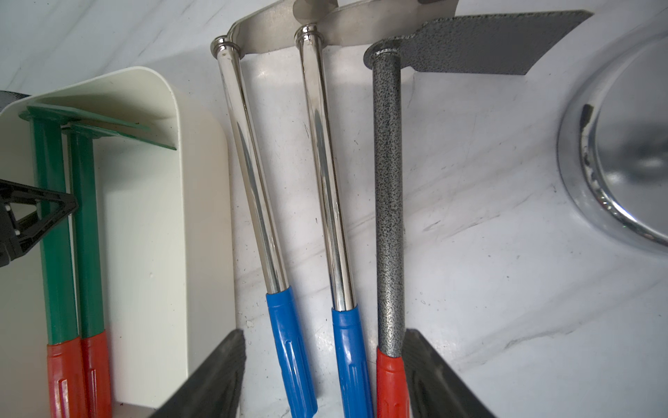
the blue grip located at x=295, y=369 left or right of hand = left
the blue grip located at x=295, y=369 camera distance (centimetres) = 21.4
